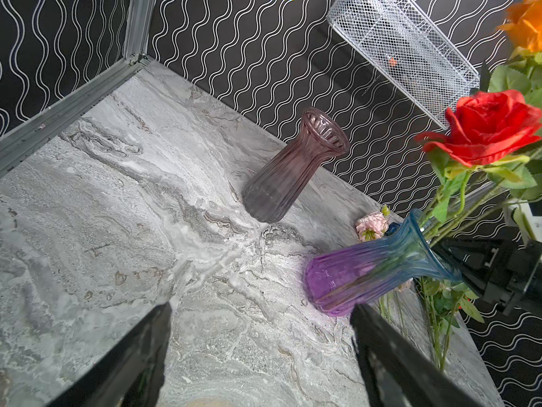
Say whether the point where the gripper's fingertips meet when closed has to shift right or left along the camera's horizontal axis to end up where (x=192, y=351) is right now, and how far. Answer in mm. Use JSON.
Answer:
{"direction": "left", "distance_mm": 95}

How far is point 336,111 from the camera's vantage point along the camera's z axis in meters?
0.697

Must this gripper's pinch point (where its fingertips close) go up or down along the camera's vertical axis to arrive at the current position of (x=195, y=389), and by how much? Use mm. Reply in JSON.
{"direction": "down", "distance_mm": 154}

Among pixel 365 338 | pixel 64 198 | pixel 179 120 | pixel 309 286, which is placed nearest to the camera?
pixel 365 338

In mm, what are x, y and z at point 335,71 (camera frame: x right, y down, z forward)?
(182, -349, 632)

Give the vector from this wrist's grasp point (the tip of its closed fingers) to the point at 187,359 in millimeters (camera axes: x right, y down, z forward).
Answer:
(-99, 129, 182)

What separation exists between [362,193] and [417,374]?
85.8 centimetres

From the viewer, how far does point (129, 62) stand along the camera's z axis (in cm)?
55.2

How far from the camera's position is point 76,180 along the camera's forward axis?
318 millimetres

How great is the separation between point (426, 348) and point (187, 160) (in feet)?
2.203

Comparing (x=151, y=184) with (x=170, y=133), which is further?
(x=170, y=133)

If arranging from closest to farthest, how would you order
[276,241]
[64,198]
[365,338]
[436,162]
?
1. [365,338]
2. [436,162]
3. [64,198]
4. [276,241]

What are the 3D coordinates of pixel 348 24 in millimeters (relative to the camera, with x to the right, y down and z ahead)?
(155, -336, 445)

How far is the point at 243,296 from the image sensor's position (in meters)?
0.365

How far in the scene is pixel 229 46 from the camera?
59.6 centimetres

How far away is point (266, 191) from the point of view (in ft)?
1.421

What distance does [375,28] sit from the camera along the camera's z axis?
0.459m

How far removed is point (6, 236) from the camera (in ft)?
0.805

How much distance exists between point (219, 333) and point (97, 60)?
569 millimetres

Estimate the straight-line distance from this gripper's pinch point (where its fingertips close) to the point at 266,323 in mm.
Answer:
295

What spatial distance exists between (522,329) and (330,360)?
2.201 ft

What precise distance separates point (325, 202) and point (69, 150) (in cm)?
58.0

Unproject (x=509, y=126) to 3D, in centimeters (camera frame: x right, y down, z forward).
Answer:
(19.9, -6.1, 19.3)

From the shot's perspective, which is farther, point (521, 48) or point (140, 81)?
point (140, 81)

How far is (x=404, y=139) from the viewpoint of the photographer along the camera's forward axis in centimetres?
74.7

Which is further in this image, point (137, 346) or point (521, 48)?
point (521, 48)

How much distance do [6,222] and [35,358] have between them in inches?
5.78
